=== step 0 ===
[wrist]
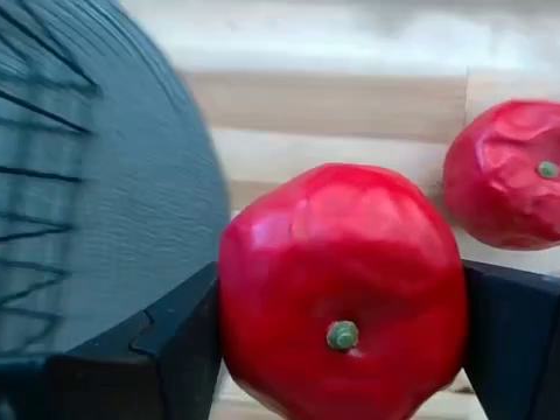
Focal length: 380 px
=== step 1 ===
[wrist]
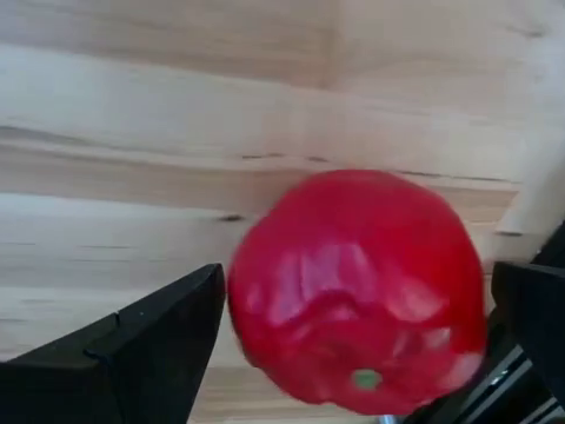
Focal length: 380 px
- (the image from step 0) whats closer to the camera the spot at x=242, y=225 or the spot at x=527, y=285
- the spot at x=527, y=285
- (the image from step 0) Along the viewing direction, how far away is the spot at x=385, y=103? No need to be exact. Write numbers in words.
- two hundred thirteen millimetres
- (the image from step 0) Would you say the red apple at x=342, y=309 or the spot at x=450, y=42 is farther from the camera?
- the spot at x=450, y=42
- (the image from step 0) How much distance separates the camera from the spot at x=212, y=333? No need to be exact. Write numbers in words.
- eighty-five millimetres
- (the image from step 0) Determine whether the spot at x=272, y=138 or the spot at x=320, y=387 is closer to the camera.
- the spot at x=320, y=387
